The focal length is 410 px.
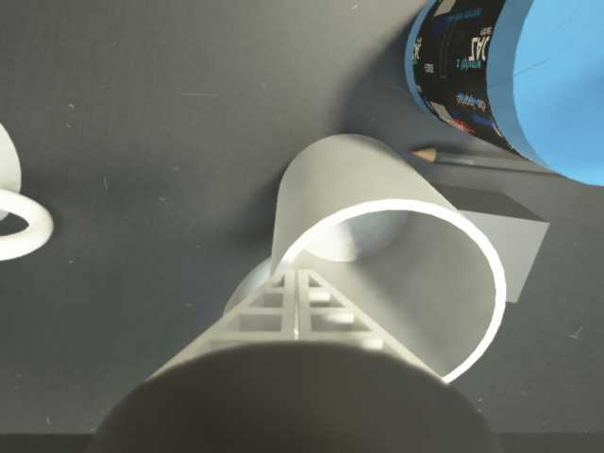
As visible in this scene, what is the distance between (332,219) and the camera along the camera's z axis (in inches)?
4.69

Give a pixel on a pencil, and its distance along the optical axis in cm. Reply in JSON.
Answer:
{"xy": [481, 160], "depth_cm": 21.5}

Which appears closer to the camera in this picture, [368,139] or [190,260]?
[368,139]

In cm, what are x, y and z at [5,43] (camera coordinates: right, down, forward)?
(-14.4, -8.8, 19.7)

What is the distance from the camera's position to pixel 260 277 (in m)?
0.212

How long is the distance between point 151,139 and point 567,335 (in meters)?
0.288

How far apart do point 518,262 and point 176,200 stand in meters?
0.182

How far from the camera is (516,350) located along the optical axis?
0.275m

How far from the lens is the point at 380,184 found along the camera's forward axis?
131mm

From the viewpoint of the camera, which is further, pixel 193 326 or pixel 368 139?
pixel 193 326

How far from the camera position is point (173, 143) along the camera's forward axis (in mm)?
217

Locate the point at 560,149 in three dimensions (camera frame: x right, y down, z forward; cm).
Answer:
(6.7, -2.0, 10.6)

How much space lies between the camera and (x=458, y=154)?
0.700 feet

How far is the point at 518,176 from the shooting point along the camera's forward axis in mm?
228

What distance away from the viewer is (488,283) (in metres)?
0.135

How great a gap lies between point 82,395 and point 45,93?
0.201 metres

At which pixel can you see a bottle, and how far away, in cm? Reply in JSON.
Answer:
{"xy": [516, 77], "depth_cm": 10.3}

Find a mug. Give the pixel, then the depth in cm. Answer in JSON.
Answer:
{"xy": [387, 250], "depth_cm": 23.4}

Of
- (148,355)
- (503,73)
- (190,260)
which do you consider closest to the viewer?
(503,73)

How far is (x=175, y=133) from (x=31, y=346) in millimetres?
176
